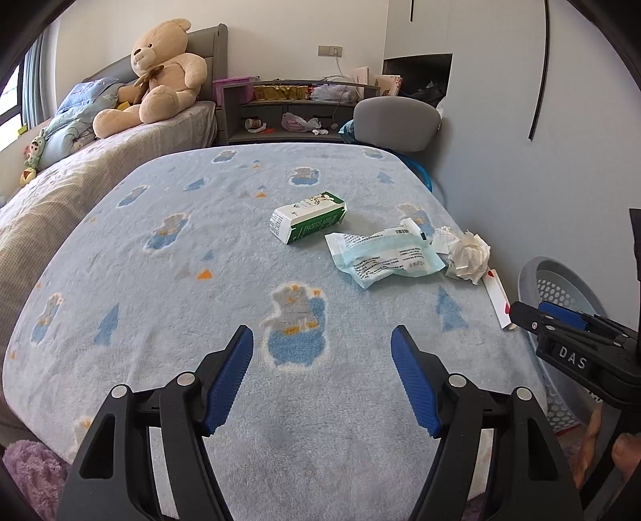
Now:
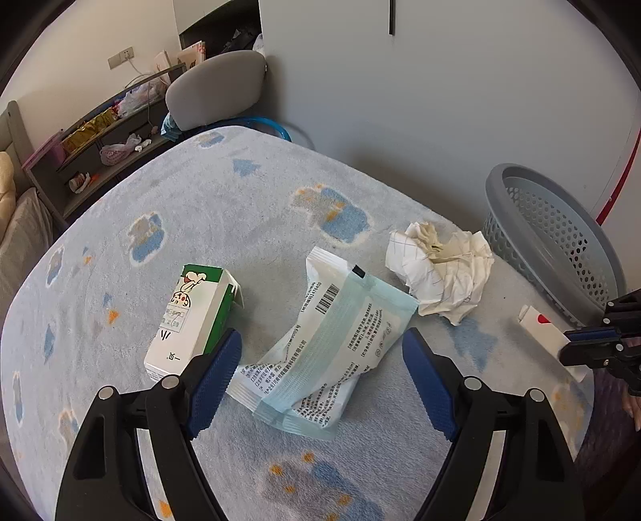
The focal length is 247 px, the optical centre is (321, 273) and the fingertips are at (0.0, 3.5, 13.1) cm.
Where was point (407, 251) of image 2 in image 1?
[448, 237]
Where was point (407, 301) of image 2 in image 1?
[439, 264]
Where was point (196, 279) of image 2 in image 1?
[327, 198]
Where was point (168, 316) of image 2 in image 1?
[303, 202]
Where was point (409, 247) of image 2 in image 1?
[450, 236]
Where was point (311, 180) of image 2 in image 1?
[417, 203]
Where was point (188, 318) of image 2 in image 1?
[314, 207]
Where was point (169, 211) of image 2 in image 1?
[327, 173]
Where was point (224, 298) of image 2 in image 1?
[337, 210]
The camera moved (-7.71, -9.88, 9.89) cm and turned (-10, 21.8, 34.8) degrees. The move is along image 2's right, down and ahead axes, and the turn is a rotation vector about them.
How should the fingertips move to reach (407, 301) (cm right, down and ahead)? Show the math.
Same point in image 1: (439, 264)
Lens distortion: small
With the camera's turn undone = (439, 264) rotated by (10, -21.8, -34.8) degrees = (308, 189)
Shift in y = 189 - 301 = -112 px
Pixels from centre = 189 - 273 = -84 px
Depth = (focal length * move down - pixels from centre * move ahead) / shift = (247 * (-9.88) - (-84) * 9.89) / (-112) = (-2440.36 - (-830.76)) / (-112) = -1609.6 / (-112) = 14.4 cm
Right of the camera ~ 5.2 cm
Down from the camera ~ 1.7 cm
From the fingertips = (right, down, depth) - fingertips = (5.2, 1.7, 14.4) - (0.0, 3.5, 13.1) = (5.2, -1.8, 1.3) cm
Would closing now pinch that exact spot? no
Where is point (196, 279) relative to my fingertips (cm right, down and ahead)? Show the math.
Same point in image 1: (327, 198)
Lens distortion: small
With the camera's turn undone = (327, 198) rotated by (10, -21.8, -34.8) degrees = (163, 182)
Shift in y = 182 - 279 = -97 px
Pixels from centre = 182 - 273 = -91 px
Depth = (focal length * move down - pixels from centre * move ahead) / shift = (247 * (-9.88) - (-91) * 9.89) / (-97) = (-2440.36 - (-899.99)) / (-97) = -1540.37 / (-97) = 15.9 cm
Right of the camera ~ -8.9 cm
Down from the camera ~ 0.4 cm
From the fingertips = (right, down, depth) - fingertips = (-8.9, 0.4, 15.9) - (0.0, 3.5, 13.1) = (-8.9, -3.1, 2.8) cm
Would closing now pinch that exact spot? no
